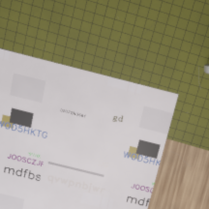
- What's the z-distance of the point at (29, 40) from the camera?
1: 27.6 cm 2: 39.5 cm
- 2
- Is the point at (174, 199) less than 70 cm out from the lens?
1: No 2: Yes
- 2
- depth from camera for the point at (165, 122)
1: 39.3 cm 2: 60.9 cm
- 1
- Give the depth of the point at (103, 155) relative to the camera.
1: 147.4 cm 2: 96.2 cm 3: 62.8 cm 4: 41.0 cm
- 4
- From this vantage point, how far off is the point at (163, 175)?
1: 14.6 cm 2: 8.8 cm 3: 40.6 cm 4: 24.4 cm
- 3
- Report the depth value at the point at (126, 123).
1: 24.0 cm 2: 39.9 cm
- 2
